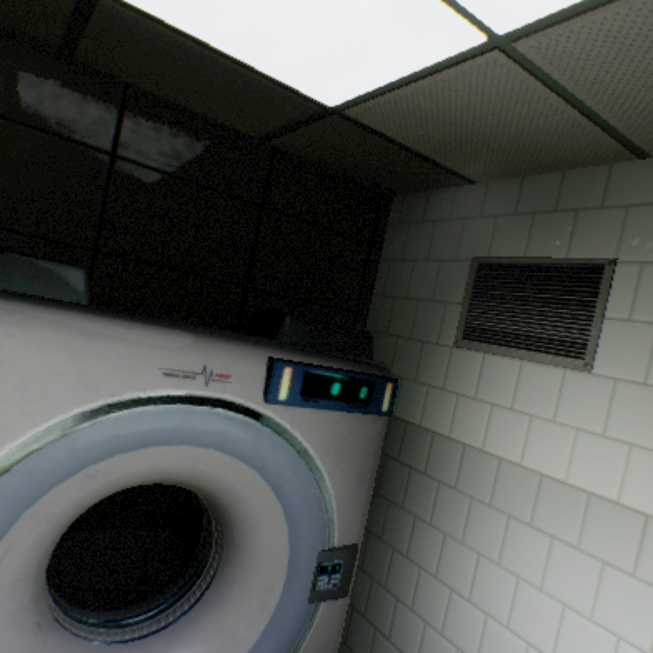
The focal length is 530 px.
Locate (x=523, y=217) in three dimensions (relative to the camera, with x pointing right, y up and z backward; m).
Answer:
(1.04, 0.56, -2.73)

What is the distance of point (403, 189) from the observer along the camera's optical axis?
137 inches

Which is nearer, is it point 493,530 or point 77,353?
point 77,353

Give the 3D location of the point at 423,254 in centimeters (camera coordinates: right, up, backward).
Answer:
(64, 45, -336)

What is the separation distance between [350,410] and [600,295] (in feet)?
4.12

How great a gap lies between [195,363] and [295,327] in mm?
580

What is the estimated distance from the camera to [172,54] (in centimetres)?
240

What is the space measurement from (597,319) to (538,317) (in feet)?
1.01

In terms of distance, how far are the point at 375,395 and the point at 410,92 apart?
1352mm

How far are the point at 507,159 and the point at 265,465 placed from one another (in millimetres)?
1852

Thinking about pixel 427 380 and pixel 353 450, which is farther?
pixel 427 380

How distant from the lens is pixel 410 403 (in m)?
3.20

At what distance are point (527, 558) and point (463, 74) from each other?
6.76 ft

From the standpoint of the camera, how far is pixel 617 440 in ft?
6.80

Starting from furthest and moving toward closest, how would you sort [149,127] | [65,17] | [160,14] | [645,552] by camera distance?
[149,127]
[65,17]
[160,14]
[645,552]

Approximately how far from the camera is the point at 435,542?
281cm

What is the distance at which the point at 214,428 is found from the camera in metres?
2.23

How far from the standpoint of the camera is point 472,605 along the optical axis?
2.52 metres

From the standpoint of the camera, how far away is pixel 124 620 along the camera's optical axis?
2.57 meters

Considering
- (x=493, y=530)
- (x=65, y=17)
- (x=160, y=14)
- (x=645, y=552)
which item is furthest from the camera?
(x=493, y=530)

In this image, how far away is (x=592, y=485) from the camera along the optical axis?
212 centimetres

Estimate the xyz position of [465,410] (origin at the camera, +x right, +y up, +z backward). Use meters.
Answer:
(0.77, -0.46, -2.81)

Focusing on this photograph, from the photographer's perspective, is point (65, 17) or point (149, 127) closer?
point (65, 17)
